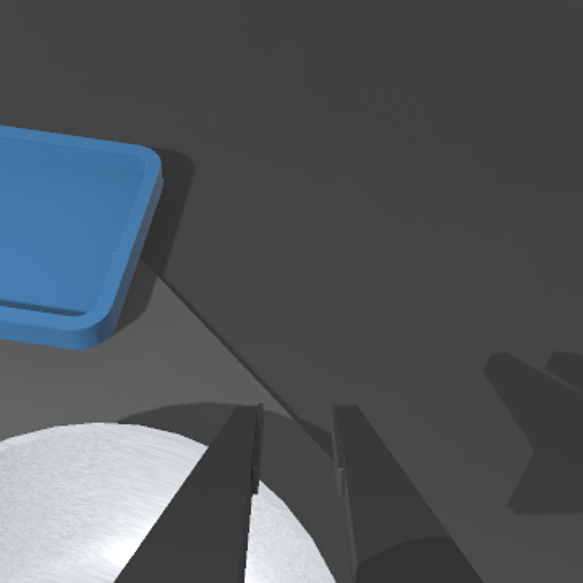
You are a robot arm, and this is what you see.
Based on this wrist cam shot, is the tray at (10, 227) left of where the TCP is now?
yes

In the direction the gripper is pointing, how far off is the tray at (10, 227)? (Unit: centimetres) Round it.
16 cm

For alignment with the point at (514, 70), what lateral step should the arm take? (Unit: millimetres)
145 mm right

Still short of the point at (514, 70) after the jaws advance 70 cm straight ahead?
no

